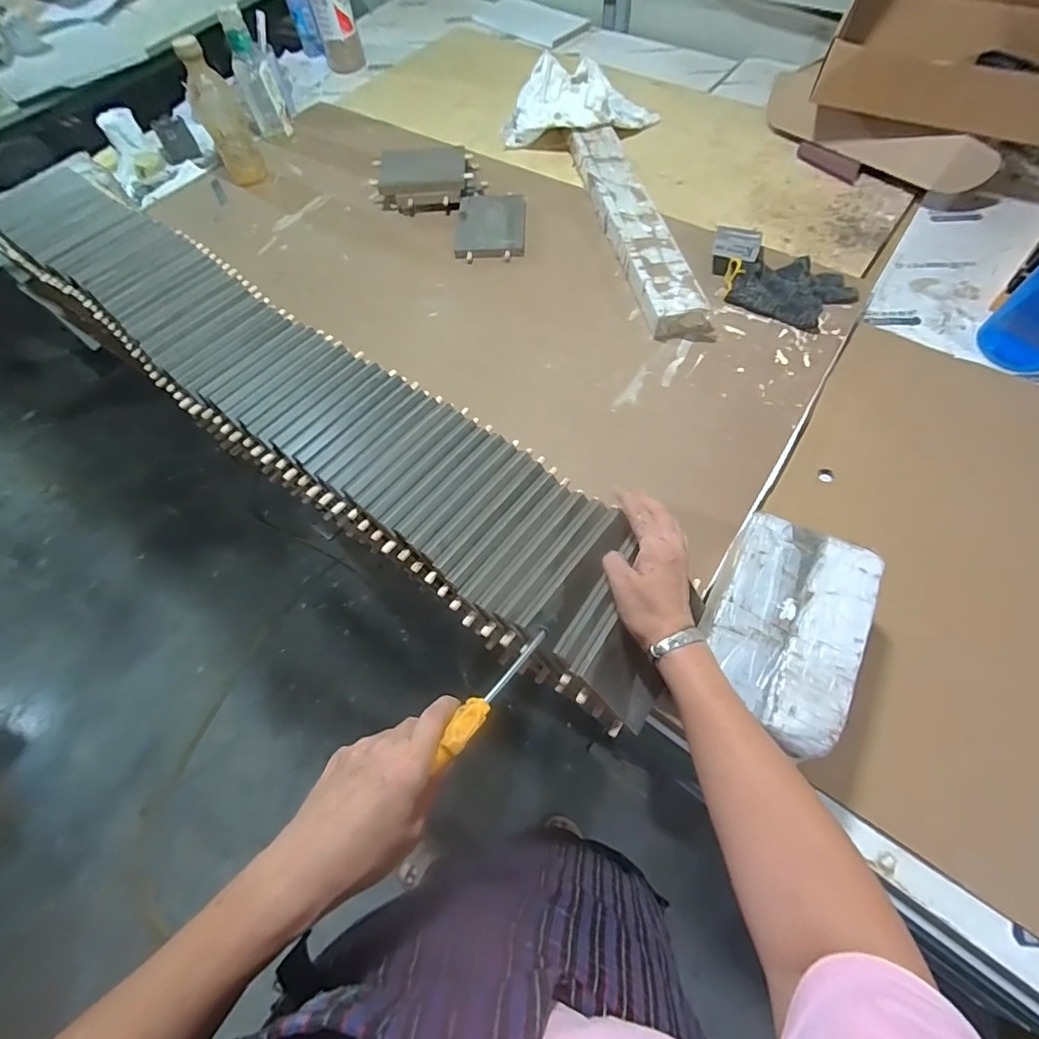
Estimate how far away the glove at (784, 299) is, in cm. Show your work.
Edges: (740, 266), (849, 305)
True size ≈ 17.5 cm
Size in pixels = √((849 − 740)² + (305 − 266)²) = 116 px
Focal length ≈ 490 px
Distance from the camera = focal length × true size / size in pixels = 490 × 17.5 / 116 = 73.9 cm
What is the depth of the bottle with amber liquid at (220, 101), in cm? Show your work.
Edges: (181, 36), (255, 184)
True size ≈ 30.0 cm
Size in pixels = √((255 − 181)² + (184 − 36)²) = 165 px
Distance from the camera = focal length × true size / size in pixels = 490 × 30.0 / 165 = 89.1 cm
